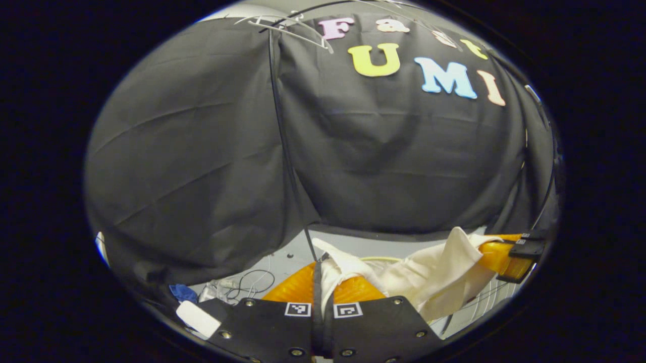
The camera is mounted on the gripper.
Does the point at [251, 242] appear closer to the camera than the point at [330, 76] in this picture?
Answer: no
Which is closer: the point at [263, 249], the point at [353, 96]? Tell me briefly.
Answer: Going with the point at [353, 96].
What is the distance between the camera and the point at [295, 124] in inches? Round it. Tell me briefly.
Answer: It's 24 in away.
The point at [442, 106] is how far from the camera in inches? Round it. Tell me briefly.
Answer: That's 15 in.
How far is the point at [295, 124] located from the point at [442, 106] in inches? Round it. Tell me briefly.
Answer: 23 in or so.
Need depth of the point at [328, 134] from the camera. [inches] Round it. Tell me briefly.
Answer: That's 23 in.
